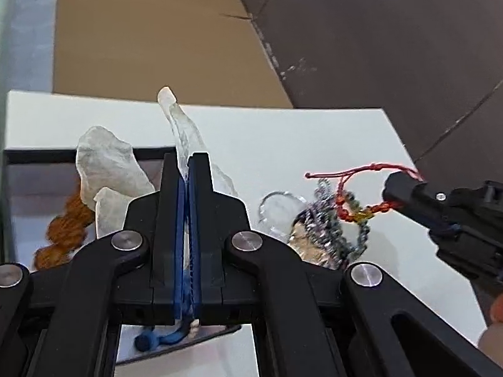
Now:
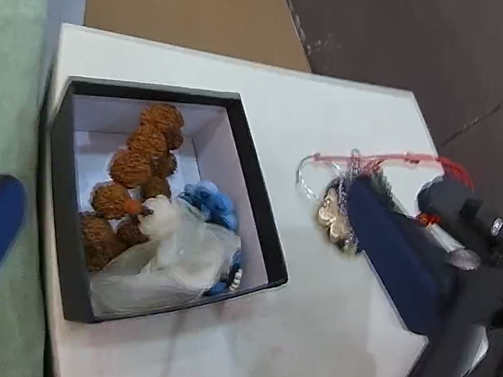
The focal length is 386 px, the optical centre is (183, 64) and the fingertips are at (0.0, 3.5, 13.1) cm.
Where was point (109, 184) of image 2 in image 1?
[48, 248]
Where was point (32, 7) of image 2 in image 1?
out of view
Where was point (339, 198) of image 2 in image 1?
[306, 231]
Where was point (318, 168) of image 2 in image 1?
[282, 205]
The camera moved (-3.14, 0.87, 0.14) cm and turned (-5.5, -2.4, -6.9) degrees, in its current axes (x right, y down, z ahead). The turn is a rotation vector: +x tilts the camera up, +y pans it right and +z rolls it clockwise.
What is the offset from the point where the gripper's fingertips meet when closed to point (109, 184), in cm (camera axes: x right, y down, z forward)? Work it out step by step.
Match in image 1: (48, 248)
Lens distortion: too large to triangulate
Depth: about 16.4 cm
Right of the camera: about -3.3 cm
Down from the camera: about 5.3 cm
Offset = (right, down, depth) - fingertips = (-3.3, 5.3, 16.4) - (0.0, 3.5, 13.1) = (-3.3, 1.8, 3.3) cm
Would closing now pinch that exact spot? no
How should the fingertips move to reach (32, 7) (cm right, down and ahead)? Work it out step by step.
Match in image 1: out of view, so can't triangulate
Depth: about 28.2 cm
Right of the camera: about -11.7 cm
Down from the camera: about -4.5 cm
Offset = (right, down, depth) - fingertips = (-11.7, -4.5, 28.2) - (0.0, 3.5, 13.1) = (-11.7, -8.0, 15.1) cm
Would closing now pinch that exact spot? no
